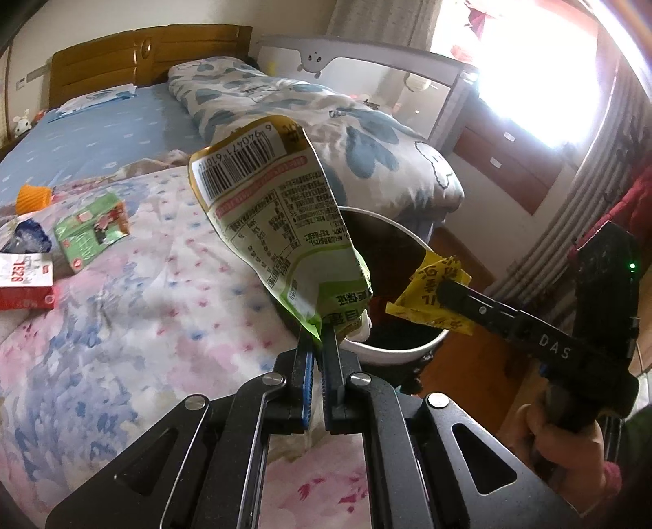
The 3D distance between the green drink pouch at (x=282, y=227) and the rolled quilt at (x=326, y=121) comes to 47.3 cm.
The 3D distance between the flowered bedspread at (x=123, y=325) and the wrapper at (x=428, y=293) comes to 23.6 cm.
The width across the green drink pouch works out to 4.3 cm.
